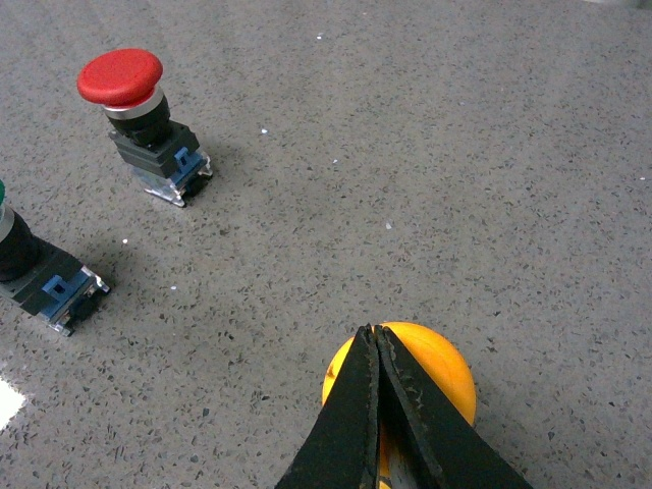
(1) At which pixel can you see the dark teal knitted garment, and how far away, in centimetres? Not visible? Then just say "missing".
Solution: missing
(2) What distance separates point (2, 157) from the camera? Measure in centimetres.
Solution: 27.9
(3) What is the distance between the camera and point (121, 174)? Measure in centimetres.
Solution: 26.1
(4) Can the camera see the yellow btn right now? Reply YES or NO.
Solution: YES
